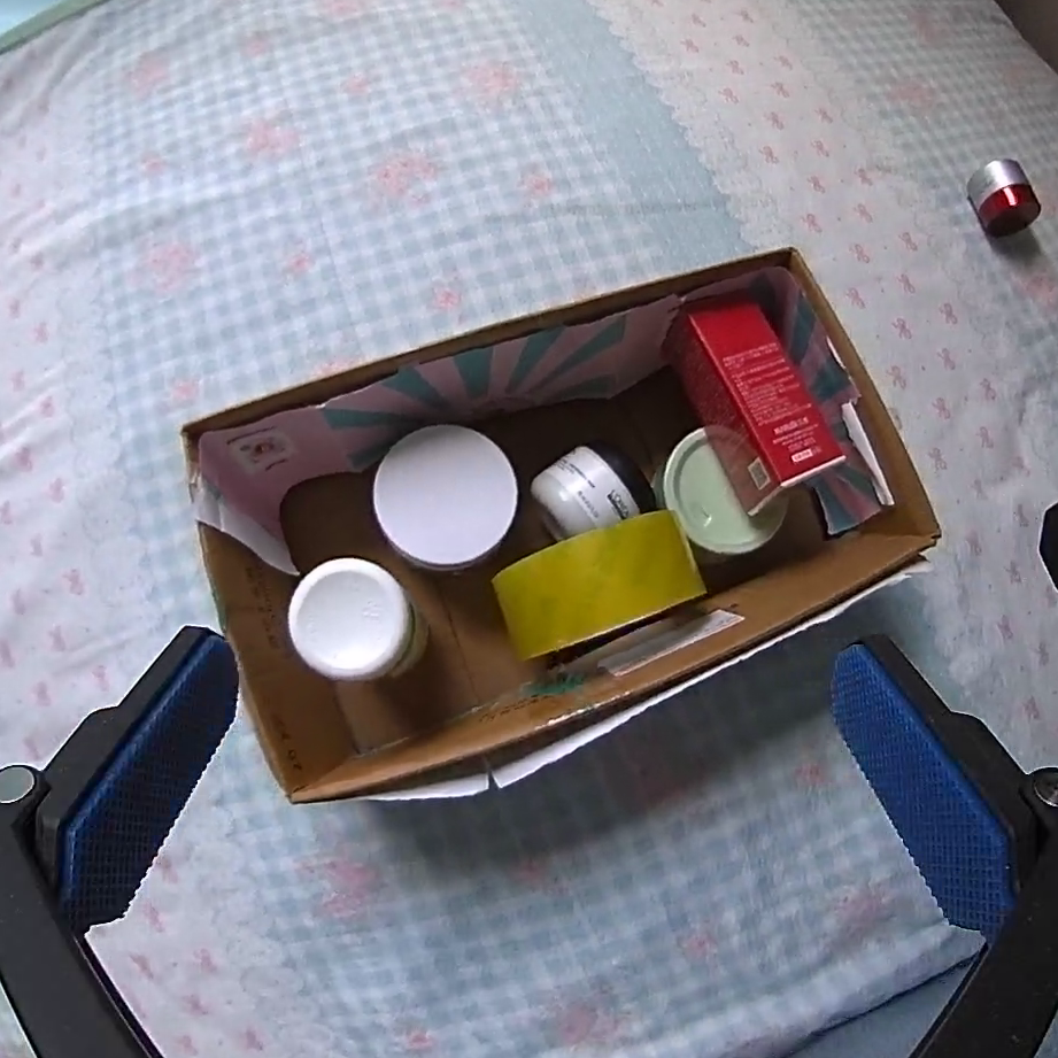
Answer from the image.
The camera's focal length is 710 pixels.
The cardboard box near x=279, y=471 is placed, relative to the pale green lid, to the left in this shot.
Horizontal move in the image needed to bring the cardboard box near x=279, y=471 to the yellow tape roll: right.
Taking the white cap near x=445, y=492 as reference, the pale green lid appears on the right side in the photo.
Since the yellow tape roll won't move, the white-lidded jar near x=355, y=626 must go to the right in the image to meet it.
